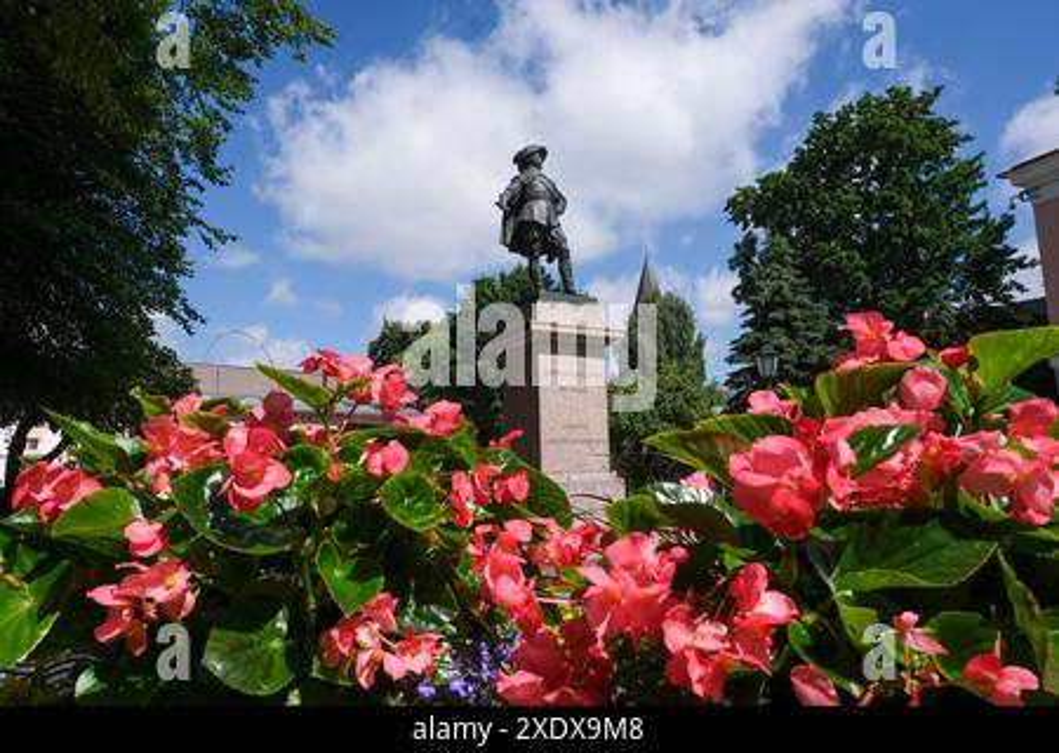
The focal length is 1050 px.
Am I right that the surface at (347, 382) is closer to the camera than the green leaf at (907, 558), or not?
[1] No
[2] Yes
Answer: 1
What's the range from the camera to the pink flower at (375, 645)?
[1] 60.9 cm
[2] 119.4 cm
Answer: 1
What's the camera's distance to the surface at (848, 464)?
[1] 55.2 cm
[2] 108.4 cm
Answer: 1
Tell me the distance between the camera and the red flower at (144, 601).
[1] 60.7 cm
[2] 37.7 cm
Answer: 1
For this image, determine the depth of the surface at (231, 580).
[1] 98.7 cm
[2] 156.2 cm
[3] 62.4 cm
Answer: 3
Less than 40 cm between the lens and the surface at (467, 603)?
[1] No
[2] Yes
Answer: 1
